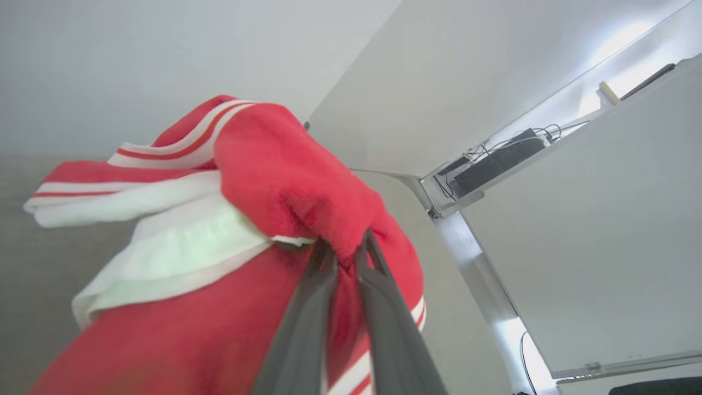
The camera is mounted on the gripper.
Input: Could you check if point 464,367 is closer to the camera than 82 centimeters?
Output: Yes
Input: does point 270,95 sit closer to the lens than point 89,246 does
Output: No
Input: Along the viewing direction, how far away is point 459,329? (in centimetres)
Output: Approximately 45.1 centimeters
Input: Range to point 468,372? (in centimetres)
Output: Approximately 40.6 centimeters
